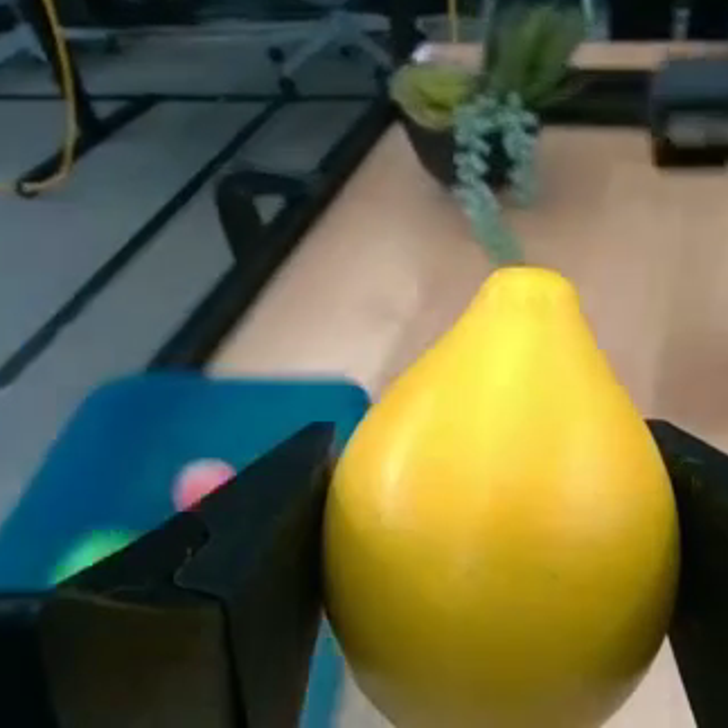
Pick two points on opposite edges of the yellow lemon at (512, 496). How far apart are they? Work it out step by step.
Real size ≈ 4.0 cm
Opposite edges: (327, 496), (672, 496)
Size in pixels = 672 − 327 = 345 px
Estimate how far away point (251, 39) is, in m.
3.479
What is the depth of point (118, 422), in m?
0.313
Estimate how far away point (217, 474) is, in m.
0.324
